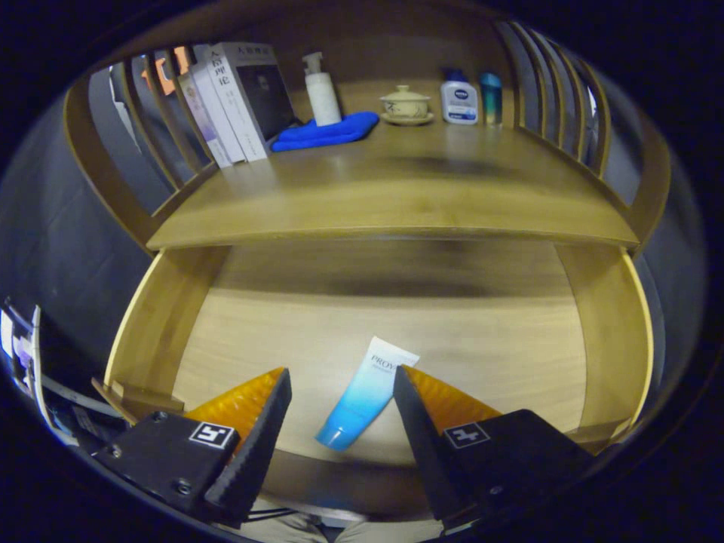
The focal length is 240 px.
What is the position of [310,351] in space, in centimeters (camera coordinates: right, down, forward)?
(-5.1, 9.2, 22.8)

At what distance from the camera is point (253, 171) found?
26.5cm

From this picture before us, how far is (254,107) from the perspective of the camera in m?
0.237

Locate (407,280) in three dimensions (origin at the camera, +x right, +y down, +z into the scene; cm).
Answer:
(5.0, 1.1, 26.5)

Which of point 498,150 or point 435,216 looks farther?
point 498,150

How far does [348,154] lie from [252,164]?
14.8 centimetres

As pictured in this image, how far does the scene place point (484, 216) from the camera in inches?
5.73

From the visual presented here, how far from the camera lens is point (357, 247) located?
0.303m

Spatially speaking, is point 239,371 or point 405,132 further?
point 405,132

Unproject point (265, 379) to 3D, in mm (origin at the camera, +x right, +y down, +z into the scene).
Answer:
(-53, 69, 115)

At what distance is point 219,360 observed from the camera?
0.225 meters

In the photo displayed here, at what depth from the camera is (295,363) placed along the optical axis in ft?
0.723

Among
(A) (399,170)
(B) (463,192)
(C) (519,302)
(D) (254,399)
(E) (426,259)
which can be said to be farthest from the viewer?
(E) (426,259)

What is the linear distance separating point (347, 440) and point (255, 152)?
41.1cm

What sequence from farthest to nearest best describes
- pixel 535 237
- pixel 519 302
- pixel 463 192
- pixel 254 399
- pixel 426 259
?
pixel 426 259 > pixel 519 302 > pixel 463 192 > pixel 535 237 > pixel 254 399

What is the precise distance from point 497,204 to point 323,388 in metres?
0.233

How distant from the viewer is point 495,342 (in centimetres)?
20.6

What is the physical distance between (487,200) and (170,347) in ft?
1.213

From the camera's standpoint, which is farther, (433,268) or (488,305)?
(433,268)

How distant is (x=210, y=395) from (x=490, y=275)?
0.355 metres

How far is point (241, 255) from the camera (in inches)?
12.89

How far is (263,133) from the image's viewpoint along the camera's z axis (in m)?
0.276
